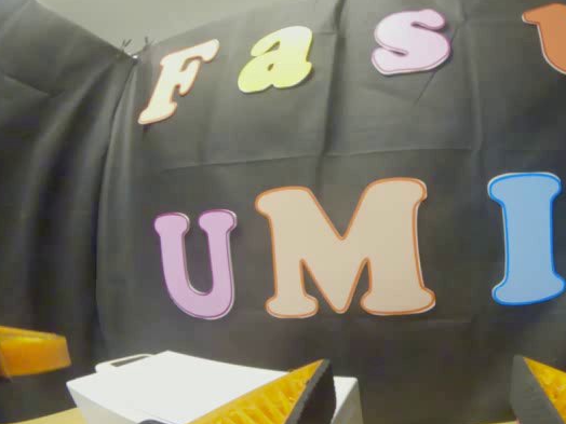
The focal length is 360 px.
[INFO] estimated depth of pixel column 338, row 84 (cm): 79.8
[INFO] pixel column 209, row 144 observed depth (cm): 93.1
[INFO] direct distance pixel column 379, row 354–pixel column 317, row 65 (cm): 80.6
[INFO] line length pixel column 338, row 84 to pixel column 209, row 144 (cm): 38.7
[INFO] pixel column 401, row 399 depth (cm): 63.4
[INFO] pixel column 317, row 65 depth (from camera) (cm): 83.5
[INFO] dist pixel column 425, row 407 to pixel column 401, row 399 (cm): 5.8
